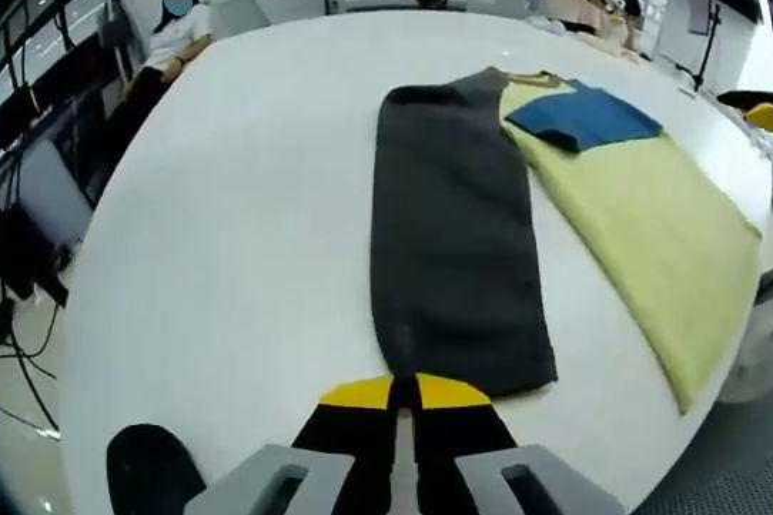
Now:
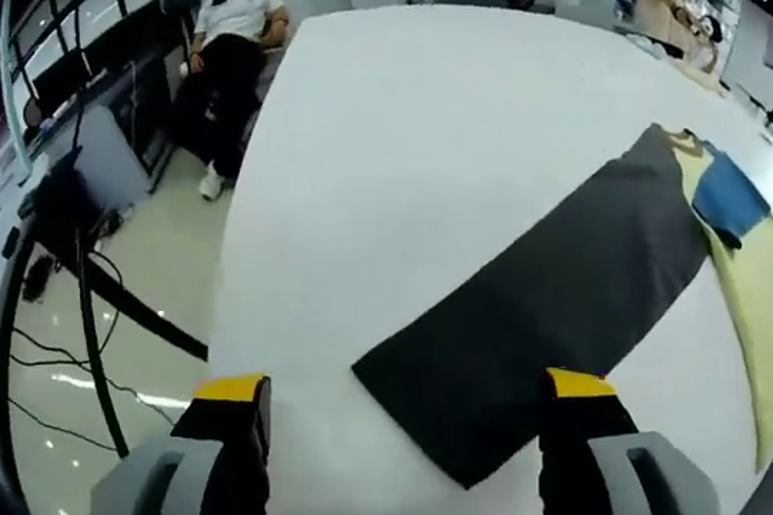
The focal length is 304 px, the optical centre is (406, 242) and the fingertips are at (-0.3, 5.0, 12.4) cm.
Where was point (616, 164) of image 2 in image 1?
[408, 89]
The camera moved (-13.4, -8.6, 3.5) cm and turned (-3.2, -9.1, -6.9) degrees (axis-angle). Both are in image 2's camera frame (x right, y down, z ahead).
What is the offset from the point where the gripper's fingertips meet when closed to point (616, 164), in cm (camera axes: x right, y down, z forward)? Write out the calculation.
In image 1: (408, 89)
Lens distortion: too large to triangulate
Depth by eye ≈ 23.3 cm
Right of the camera ≈ 20.1 cm
Down from the camera ≈ -7.4 cm
Offset = (right, down, depth) − fingertips = (20.1, -7.4, 23.3) − (-0.3, 5.0, 12.4) = (20.4, -12.4, 10.9) cm
Between the fingers? no
